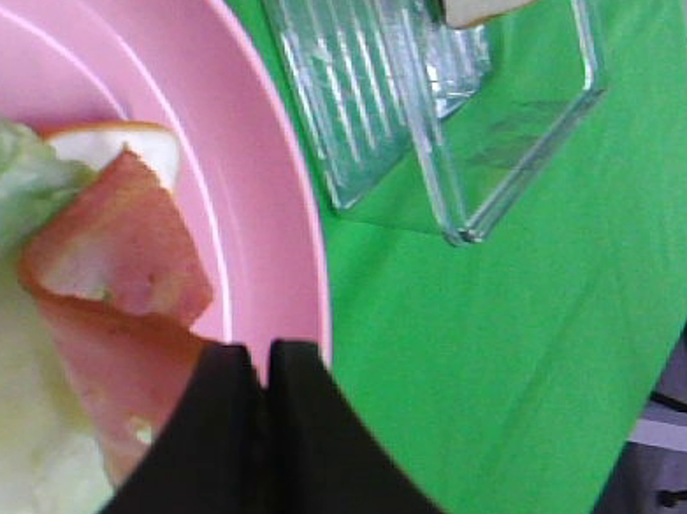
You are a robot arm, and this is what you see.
* **the surface at (615, 157) vs the surface at (18, 397) closest:** The surface at (18, 397).
* **camera range to the surface at (642, 186):** 0.540 m.
* **which farther the surface at (213, 418) vs the surface at (313, 309):** The surface at (313, 309).
